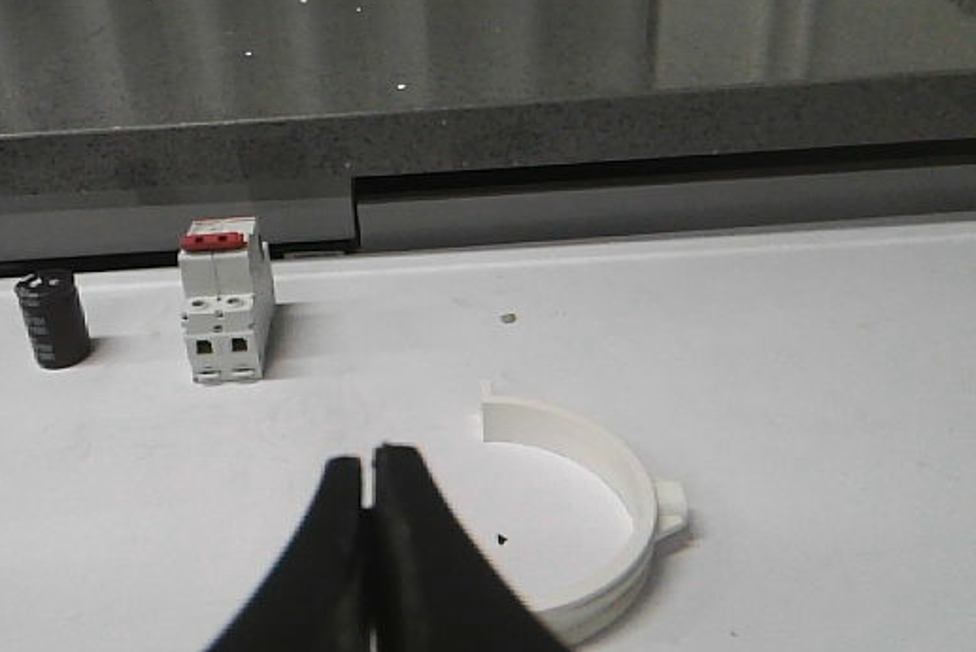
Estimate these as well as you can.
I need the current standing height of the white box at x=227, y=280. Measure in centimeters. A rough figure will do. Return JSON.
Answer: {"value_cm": 7}
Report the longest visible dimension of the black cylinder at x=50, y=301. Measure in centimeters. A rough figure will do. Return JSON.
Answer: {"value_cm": 5}
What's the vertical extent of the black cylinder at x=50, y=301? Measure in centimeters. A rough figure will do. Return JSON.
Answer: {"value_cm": 5}
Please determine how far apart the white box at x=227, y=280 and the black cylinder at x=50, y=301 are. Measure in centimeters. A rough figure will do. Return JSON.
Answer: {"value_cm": 10}
